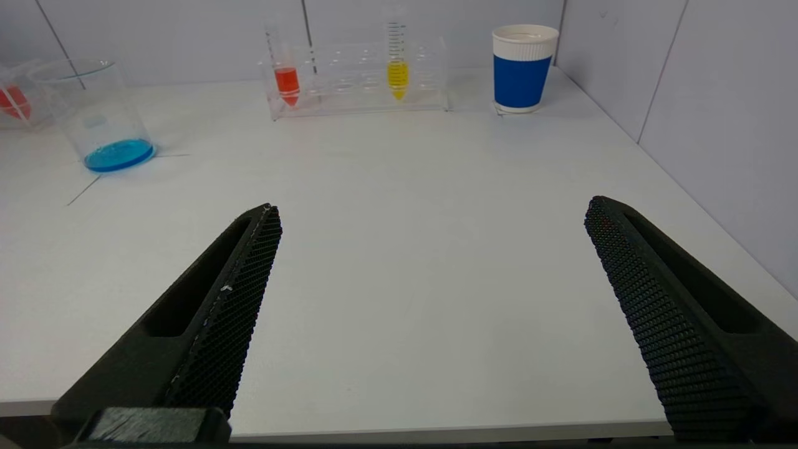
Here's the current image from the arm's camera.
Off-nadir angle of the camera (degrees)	52
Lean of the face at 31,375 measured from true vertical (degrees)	90
